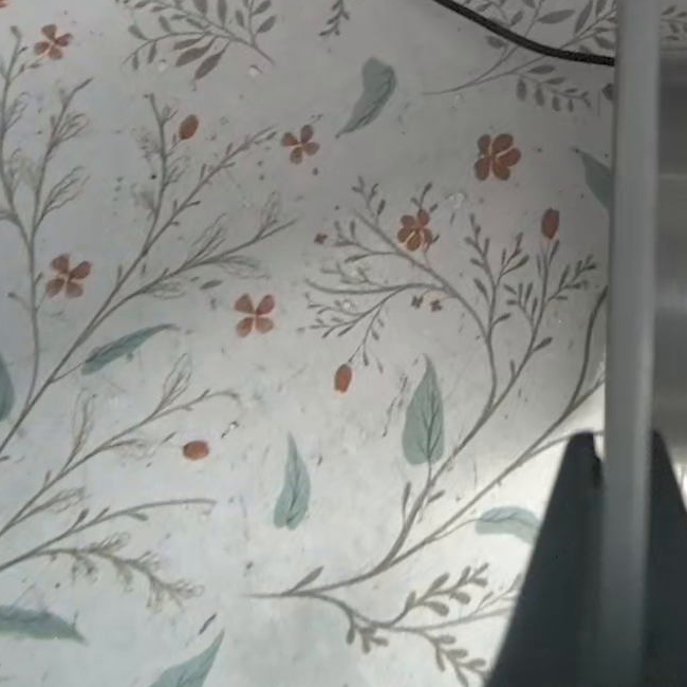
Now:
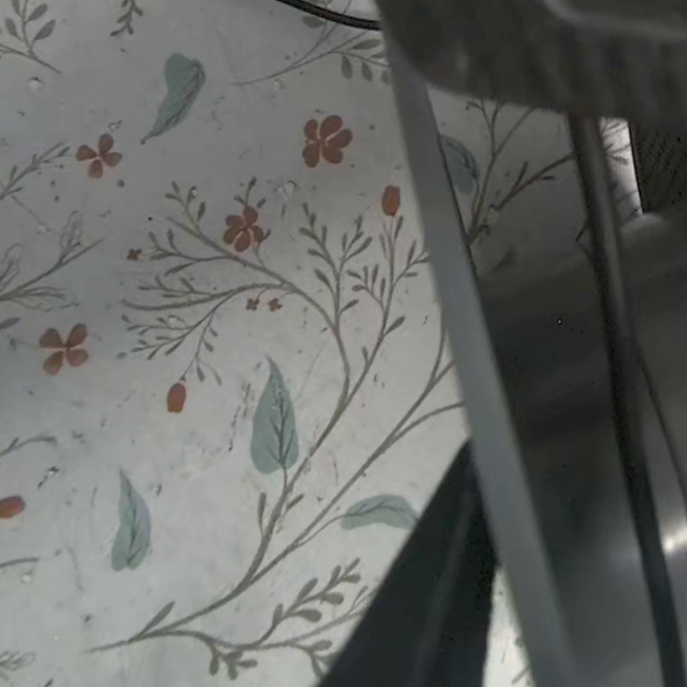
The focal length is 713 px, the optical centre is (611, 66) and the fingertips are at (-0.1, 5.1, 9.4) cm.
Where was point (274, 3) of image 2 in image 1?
[463, 20]
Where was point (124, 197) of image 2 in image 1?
[317, 184]
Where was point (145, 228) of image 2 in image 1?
[332, 216]
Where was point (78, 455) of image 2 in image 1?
[256, 414]
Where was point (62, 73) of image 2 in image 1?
[277, 64]
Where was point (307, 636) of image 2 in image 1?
[433, 628]
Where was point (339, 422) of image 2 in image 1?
[483, 428]
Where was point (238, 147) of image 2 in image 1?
[418, 152]
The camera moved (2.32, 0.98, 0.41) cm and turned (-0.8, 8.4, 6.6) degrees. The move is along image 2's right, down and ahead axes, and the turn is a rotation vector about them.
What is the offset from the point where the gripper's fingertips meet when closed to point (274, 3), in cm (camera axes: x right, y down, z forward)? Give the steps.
Same point in image 1: (463, 20)
Lens distortion: small
Without the rotation = (463, 20) rotated by (0.8, -8.4, -6.6) degrees = (345, 32)
Shift in x = 345 - 274 = 71 px
Pixels from centre = 345 - 611 = -266 px
Depth = (focal length * move right - pixels from centre * move ahead) / shift = (713 * 2.32 - (-266) * 0.41) / 71 = (1654.16 - (-109.06)) / 71 = 1763.22 / 71 = 24.8 cm
Right of the camera ~ -11.7 cm
Down from the camera ~ -2.0 cm
Offset = (right, down, depth) - fingertips = (-11.7, -2.0, 24.8) - (-0.1, 5.1, 9.4) = (-11.6, -7.1, 15.4) cm
Between the fingers? no
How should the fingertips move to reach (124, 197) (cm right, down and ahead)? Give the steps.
Same point in image 1: (317, 184)
Lens distortion: small
Without the rotation = (317, 184) rotated by (0.8, -8.4, -6.6) degrees = (204, 224)
Shift in x = 204 - 124 = 80 px
Pixels from centre = 204 - 611 = -407 px
Depth = (focal length * move right - pixels from centre * move ahead) / shift = (713 * 2.32 - (-407) * 0.41) / 80 = (1654.16 - (-166.87)) / 80 = 1821.03 / 80 = 22.8 cm
Right of the camera ~ -15.6 cm
Down from the camera ~ 3.9 cm
Offset = (right, down, depth) - fingertips = (-15.6, 3.9, 22.8) - (-0.1, 5.1, 9.4) = (-15.5, -1.2, 13.4) cm
Between the fingers? no
